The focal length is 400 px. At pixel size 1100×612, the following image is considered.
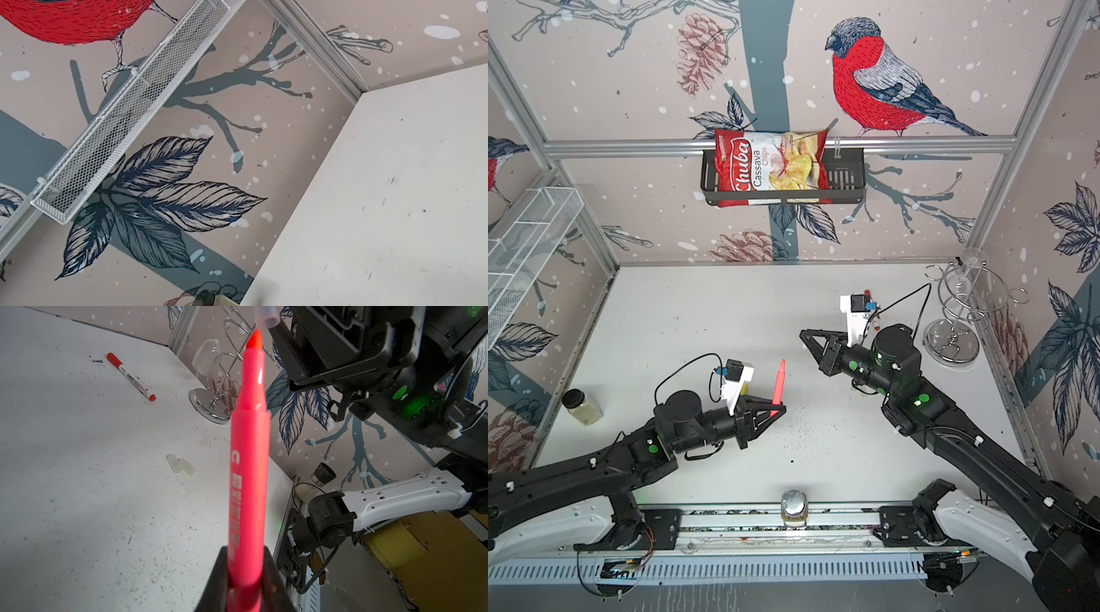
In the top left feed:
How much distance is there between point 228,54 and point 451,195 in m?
0.51

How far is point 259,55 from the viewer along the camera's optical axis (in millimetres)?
841

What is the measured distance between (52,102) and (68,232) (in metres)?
0.20

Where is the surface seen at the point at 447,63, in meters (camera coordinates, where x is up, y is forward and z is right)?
(0.153, 0.680, 0.375)

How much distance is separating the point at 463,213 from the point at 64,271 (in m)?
0.62

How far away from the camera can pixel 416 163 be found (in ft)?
1.84

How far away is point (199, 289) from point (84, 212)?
0.788 feet

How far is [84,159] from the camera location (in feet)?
2.21

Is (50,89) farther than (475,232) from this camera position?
Yes

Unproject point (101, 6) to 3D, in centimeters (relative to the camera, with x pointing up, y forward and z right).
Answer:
(22.9, 74.1, -22.8)

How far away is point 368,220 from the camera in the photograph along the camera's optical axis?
575 millimetres

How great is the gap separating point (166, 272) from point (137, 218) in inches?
4.23

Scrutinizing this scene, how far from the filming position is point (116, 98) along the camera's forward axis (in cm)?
69.6

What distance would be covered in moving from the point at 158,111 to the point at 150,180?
4.67 inches

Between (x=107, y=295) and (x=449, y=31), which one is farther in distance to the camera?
(x=107, y=295)

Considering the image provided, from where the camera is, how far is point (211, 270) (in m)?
0.79

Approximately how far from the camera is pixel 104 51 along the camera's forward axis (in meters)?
0.74

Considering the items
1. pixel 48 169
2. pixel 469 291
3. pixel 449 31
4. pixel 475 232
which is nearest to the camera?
pixel 469 291

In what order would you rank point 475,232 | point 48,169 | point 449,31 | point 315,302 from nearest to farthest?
point 475,232 → point 315,302 → point 449,31 → point 48,169

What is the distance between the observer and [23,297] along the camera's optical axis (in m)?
0.69

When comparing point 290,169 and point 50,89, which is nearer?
point 50,89

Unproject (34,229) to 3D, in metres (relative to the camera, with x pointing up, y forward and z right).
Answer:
(-0.114, 0.698, -0.317)

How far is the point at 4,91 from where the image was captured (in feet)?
2.27
